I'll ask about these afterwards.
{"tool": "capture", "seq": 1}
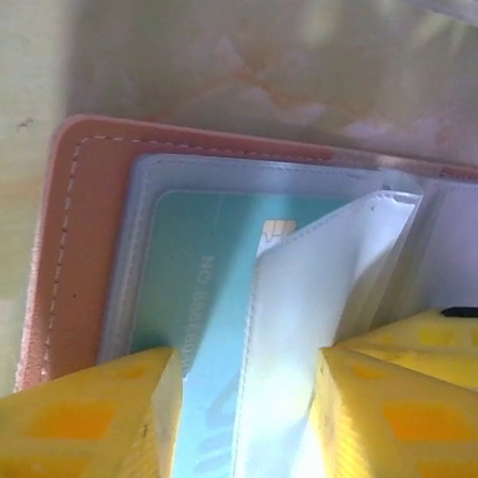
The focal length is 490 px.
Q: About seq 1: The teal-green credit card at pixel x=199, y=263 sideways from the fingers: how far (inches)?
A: 0.4 in left.
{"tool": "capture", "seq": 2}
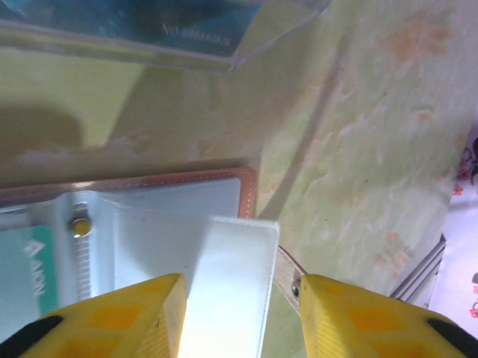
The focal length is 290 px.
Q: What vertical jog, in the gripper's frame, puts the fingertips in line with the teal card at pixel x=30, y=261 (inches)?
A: 0.4 in up.
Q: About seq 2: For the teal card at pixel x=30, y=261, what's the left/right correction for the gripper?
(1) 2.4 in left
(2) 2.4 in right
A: (1) 2.4 in left
